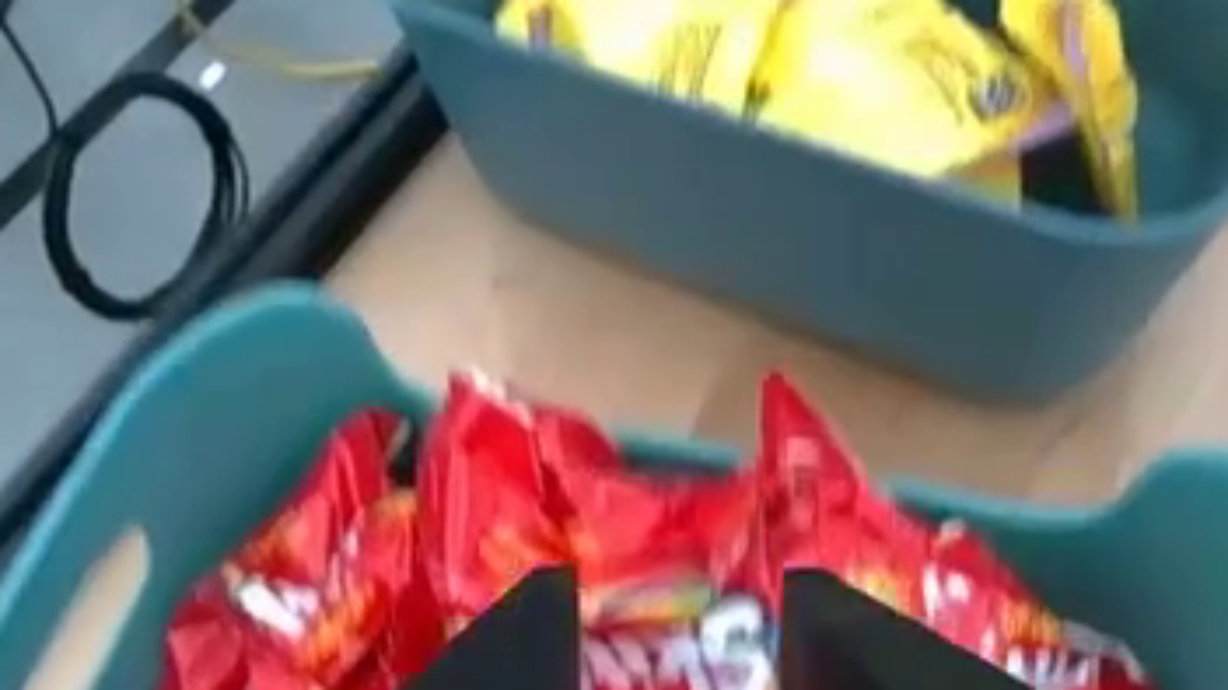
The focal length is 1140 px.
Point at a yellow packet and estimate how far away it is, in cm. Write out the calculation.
Position in the image: (1058, 15)
Edges: (1041, 66), (1117, 22)
Apparent size = √((1117 - 1041)² + (66 - 22)²) = 88 px
Actual size ≈ 1.9 cm
Depth = focal length · actual size / apparent size = 1140 · 1.9 / 88 = 24.6 cm
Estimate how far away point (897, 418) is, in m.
0.275
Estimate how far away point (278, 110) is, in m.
1.555
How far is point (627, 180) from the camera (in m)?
0.263
